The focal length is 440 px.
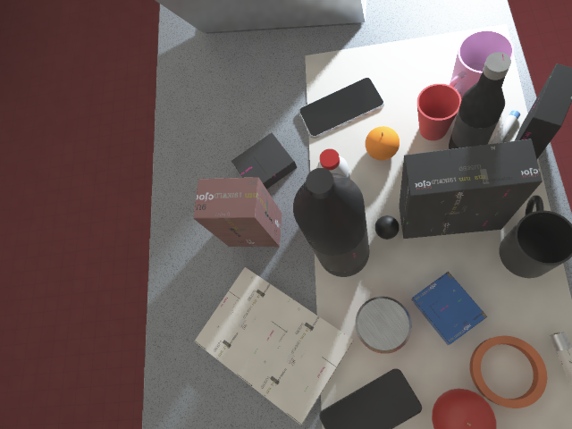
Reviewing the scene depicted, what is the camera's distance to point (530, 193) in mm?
571

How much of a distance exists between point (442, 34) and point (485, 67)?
0.335 metres

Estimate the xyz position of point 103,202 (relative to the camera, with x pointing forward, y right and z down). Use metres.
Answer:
(1.786, -0.736, -0.049)

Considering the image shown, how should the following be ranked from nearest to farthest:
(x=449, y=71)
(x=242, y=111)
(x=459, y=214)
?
1. (x=459, y=214)
2. (x=449, y=71)
3. (x=242, y=111)

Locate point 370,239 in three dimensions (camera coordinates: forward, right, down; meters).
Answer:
(0.758, 0.144, 0.044)

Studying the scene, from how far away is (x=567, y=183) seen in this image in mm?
1444

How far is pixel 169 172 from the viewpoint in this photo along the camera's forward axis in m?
0.888

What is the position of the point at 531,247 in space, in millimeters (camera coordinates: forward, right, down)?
(699, 386, 51)

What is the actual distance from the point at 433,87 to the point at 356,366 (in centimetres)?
47.1

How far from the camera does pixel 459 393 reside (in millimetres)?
605

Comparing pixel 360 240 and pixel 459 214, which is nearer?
pixel 360 240

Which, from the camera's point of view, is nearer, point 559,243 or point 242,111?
point 559,243

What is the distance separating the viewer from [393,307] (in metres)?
0.682

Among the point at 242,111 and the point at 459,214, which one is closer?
the point at 459,214

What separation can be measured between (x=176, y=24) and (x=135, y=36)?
1.190m

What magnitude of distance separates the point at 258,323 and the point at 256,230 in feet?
0.526

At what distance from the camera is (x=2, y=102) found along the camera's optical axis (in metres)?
2.083

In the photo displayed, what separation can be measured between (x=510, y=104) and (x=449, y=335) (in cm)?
42.6

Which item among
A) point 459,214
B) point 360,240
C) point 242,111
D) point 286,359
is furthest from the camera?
point 242,111

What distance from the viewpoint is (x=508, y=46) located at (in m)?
0.734

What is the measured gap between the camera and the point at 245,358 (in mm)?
721

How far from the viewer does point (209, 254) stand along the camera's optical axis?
0.813m

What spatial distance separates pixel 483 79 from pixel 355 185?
0.767 ft
